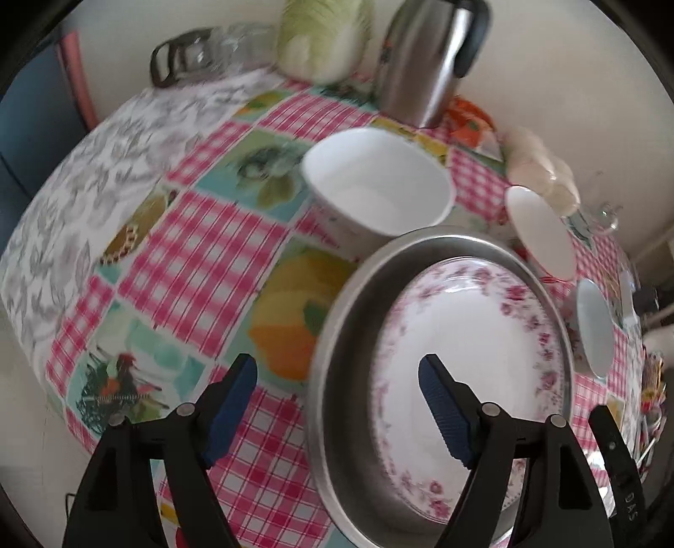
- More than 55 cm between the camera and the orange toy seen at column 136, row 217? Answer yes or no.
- I can't see the orange toy here.
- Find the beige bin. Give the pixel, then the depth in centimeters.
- There isn't a beige bin in this view.
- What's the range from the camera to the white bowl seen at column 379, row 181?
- The camera is 22.8 cm from the white bowl seen at column 379, row 181.
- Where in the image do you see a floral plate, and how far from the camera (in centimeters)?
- column 464, row 337, 16.4 cm
